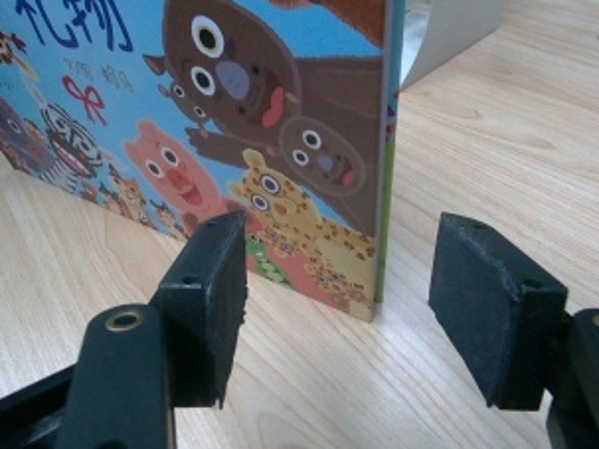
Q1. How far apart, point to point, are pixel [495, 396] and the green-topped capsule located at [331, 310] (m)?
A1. I can't see the green-topped capsule here.

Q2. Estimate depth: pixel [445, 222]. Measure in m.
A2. approximately 0.100 meters

